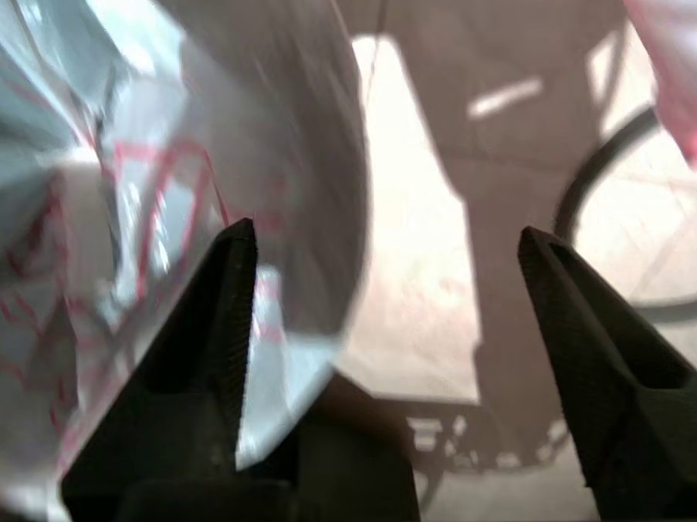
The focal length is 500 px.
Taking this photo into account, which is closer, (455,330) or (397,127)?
(397,127)

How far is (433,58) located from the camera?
1.142ft

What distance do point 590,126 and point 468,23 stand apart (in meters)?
0.127

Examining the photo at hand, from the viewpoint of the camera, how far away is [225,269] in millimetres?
102

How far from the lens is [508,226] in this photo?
0.439 meters

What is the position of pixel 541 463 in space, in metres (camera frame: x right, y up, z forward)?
(0.268, -0.282, 0.685)

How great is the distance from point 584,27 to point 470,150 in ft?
0.369

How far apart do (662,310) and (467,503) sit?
0.434m

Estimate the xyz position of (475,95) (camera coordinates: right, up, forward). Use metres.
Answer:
(0.094, 0.122, 0.364)

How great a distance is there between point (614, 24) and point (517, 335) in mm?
308

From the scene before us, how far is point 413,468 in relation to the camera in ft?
2.209

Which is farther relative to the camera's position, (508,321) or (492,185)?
(508,321)

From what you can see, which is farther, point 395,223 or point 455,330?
point 455,330

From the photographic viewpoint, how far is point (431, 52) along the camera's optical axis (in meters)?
0.345

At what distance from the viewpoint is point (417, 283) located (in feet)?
1.583

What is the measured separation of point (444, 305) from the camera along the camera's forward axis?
19.68 inches

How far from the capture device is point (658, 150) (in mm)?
388

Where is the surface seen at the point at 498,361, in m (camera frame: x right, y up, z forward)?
(0.167, -0.112, 0.553)

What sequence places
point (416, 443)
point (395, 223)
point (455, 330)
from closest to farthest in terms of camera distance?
point (395, 223), point (455, 330), point (416, 443)

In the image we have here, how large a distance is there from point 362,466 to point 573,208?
39.4 centimetres

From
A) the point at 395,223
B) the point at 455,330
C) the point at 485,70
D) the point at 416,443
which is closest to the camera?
the point at 485,70

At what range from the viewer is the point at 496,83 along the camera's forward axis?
35.8 cm

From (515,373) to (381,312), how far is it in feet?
0.602
